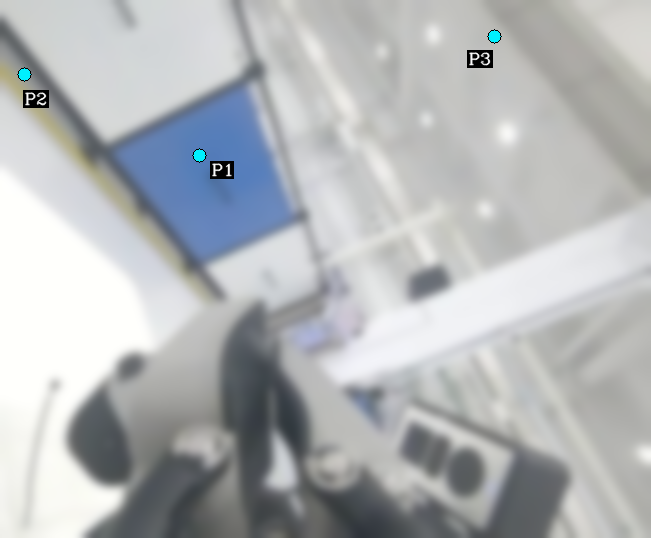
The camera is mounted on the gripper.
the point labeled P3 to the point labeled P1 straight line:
2.90 meters.
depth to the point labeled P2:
2.11 meters.
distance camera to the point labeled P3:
4.44 meters.
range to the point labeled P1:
2.78 meters.
